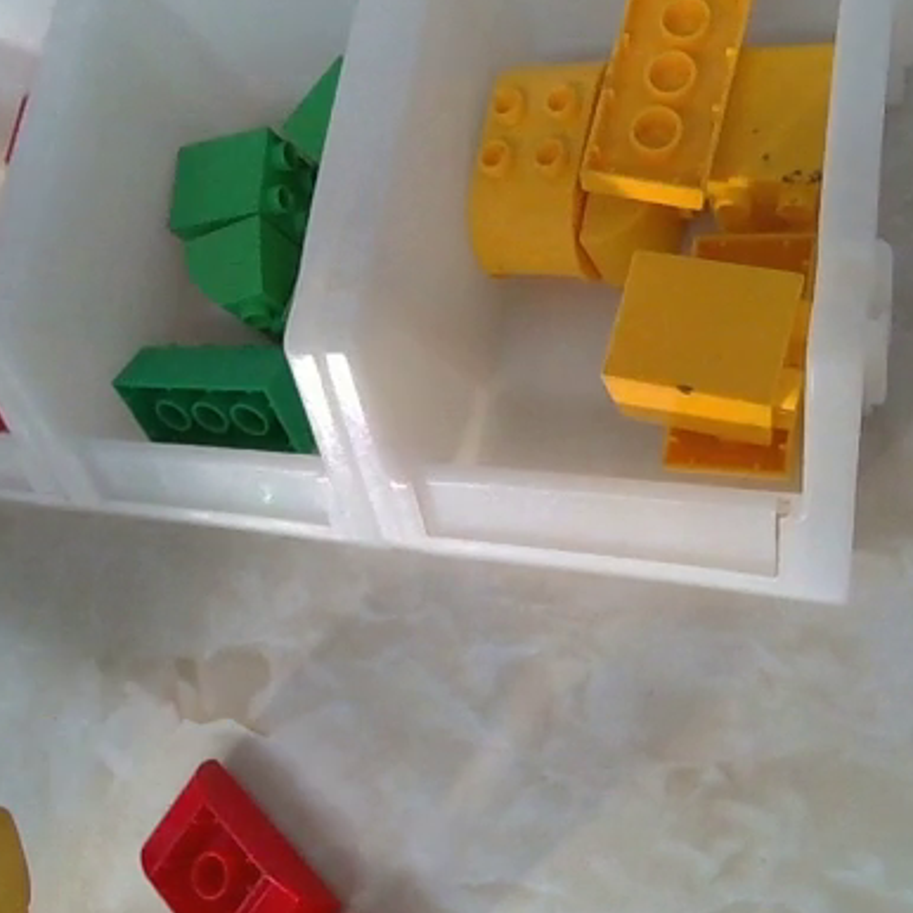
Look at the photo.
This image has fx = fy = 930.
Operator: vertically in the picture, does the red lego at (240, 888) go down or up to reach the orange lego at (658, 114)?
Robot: up
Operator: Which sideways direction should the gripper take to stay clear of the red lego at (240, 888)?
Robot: right
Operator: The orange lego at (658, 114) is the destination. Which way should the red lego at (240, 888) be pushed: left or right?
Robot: right
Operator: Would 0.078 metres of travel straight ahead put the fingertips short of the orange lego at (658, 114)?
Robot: yes
